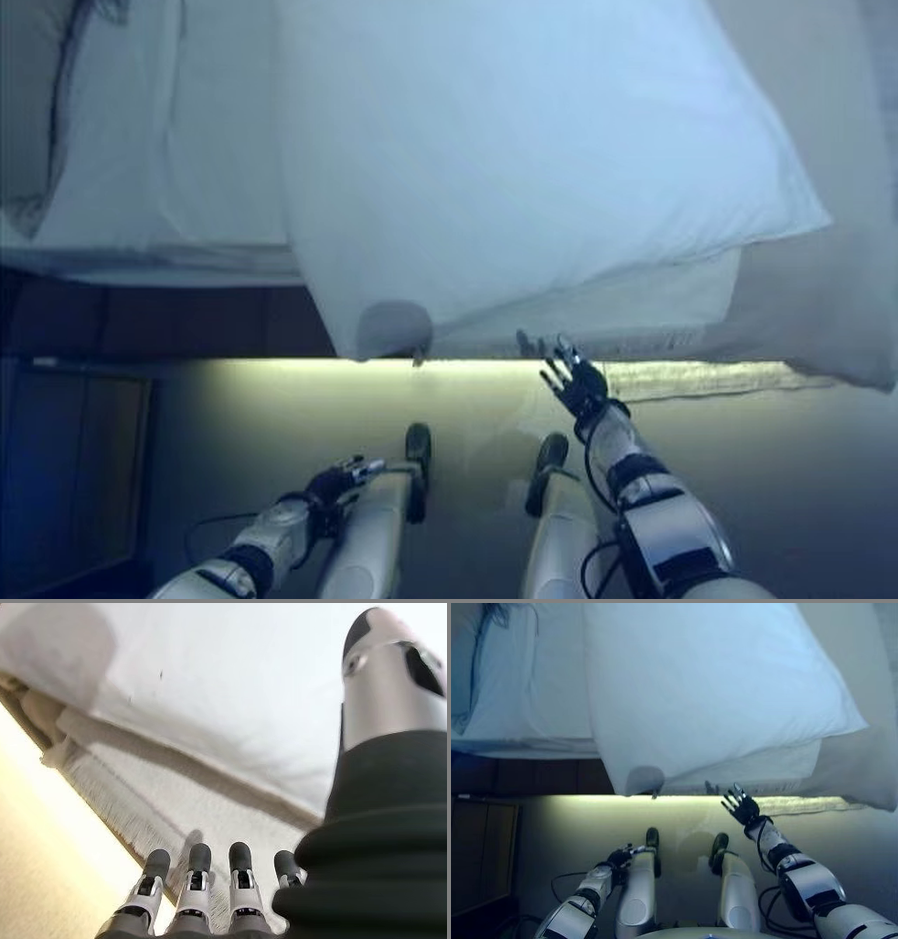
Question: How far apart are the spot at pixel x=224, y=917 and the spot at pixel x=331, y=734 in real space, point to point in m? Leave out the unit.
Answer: 0.216

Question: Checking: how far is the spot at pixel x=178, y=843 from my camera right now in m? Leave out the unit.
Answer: 0.313

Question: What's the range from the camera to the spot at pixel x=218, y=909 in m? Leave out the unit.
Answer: 0.297

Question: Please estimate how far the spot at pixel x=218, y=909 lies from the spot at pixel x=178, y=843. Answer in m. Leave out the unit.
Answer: 0.083

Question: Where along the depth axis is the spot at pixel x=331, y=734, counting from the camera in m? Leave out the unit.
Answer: 0.258

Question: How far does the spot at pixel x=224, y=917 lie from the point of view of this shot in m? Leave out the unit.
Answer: 0.295

